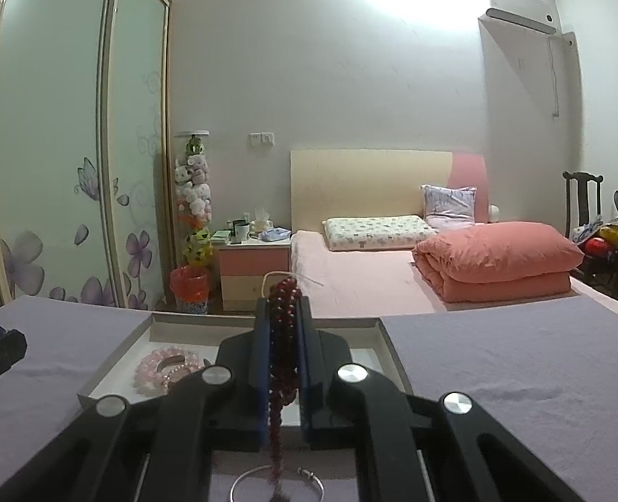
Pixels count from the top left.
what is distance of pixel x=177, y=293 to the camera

200.9 centimeters from the camera.

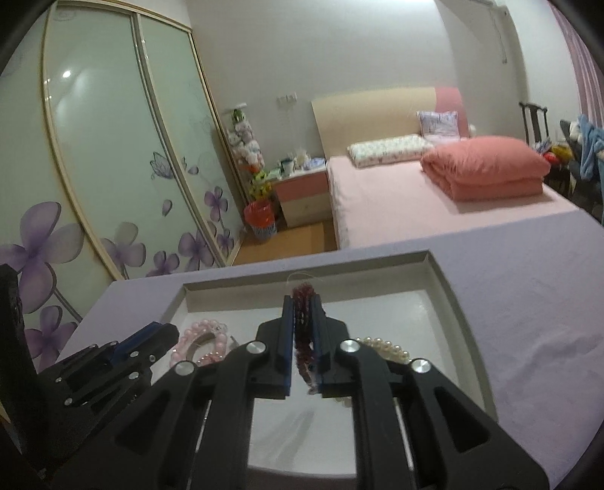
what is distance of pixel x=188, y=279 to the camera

36.8 centimeters from the camera.

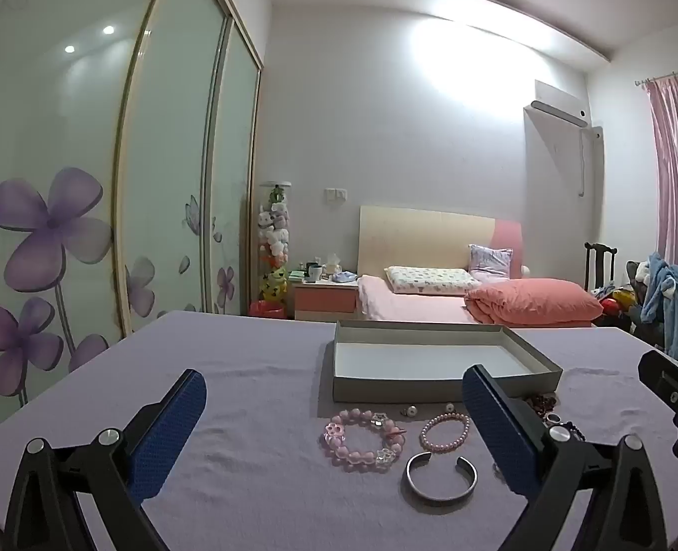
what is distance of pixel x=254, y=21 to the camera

166.0 centimeters from the camera.

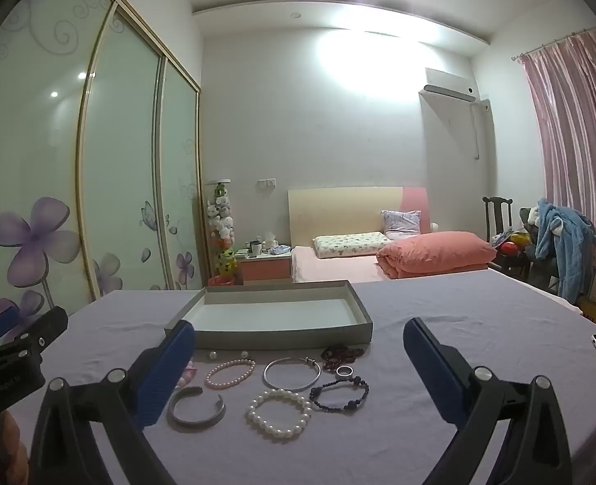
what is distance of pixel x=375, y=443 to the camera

16.7 centimeters from the camera.

